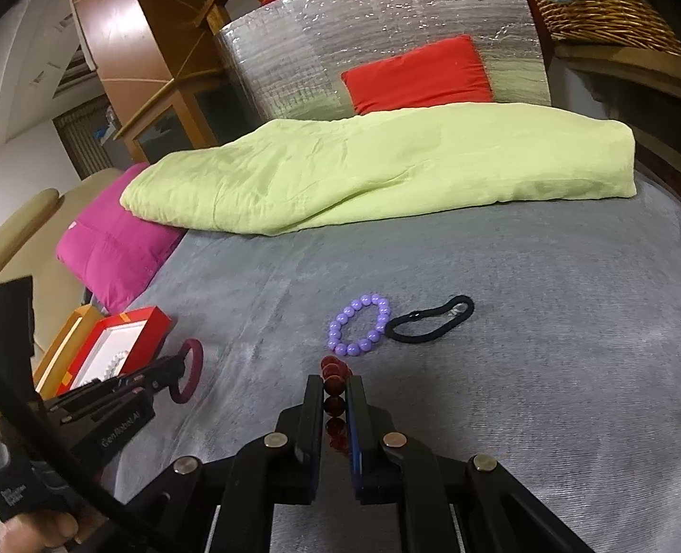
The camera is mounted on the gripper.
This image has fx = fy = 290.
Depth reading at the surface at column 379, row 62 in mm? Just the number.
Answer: 692
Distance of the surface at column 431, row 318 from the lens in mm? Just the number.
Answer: 217
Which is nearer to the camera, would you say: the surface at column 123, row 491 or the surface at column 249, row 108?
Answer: surface at column 123, row 491
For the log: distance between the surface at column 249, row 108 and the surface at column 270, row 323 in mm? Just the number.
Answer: 963
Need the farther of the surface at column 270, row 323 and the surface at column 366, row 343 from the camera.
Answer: surface at column 270, row 323
